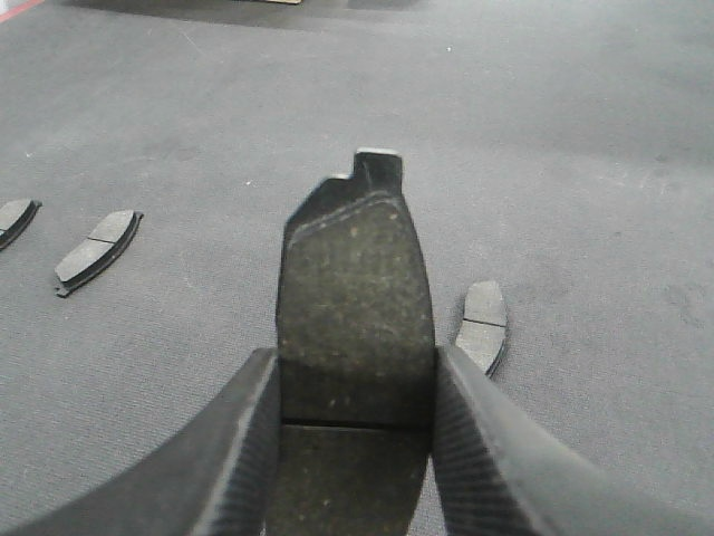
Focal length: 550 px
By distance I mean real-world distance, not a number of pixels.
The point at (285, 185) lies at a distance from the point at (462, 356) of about 0.500 metres.
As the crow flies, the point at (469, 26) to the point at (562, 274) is 0.582 metres.
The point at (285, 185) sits 0.598 metres from the camera.
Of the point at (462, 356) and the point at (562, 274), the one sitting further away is the point at (562, 274).
